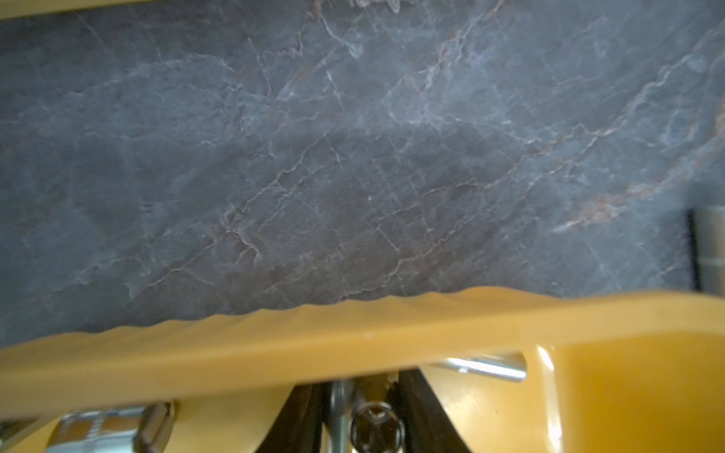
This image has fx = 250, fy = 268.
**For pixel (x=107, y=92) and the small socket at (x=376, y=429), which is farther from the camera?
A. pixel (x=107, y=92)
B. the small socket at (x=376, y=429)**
A

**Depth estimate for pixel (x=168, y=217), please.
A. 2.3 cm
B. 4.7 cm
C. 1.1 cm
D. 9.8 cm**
D

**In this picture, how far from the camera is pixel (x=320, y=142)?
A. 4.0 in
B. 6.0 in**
A

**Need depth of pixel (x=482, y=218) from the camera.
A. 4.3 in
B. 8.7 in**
A

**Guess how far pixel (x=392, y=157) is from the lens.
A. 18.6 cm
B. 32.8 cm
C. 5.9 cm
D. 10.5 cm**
D

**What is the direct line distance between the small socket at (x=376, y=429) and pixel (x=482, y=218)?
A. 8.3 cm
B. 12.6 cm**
A

